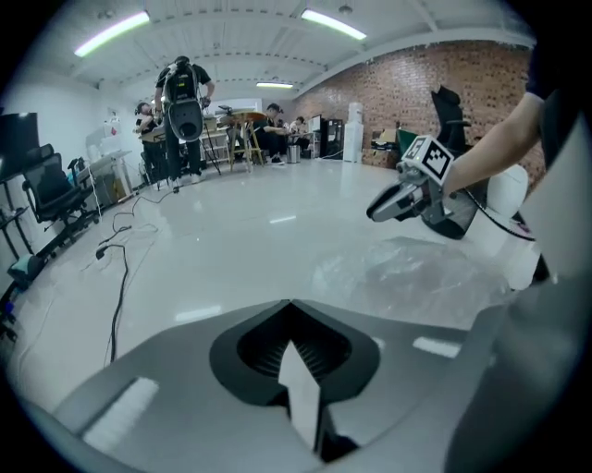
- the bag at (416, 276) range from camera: 0.230 m
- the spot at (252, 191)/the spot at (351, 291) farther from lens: the spot at (252, 191)
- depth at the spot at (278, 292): 0.232 m
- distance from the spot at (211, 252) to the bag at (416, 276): 0.481 m
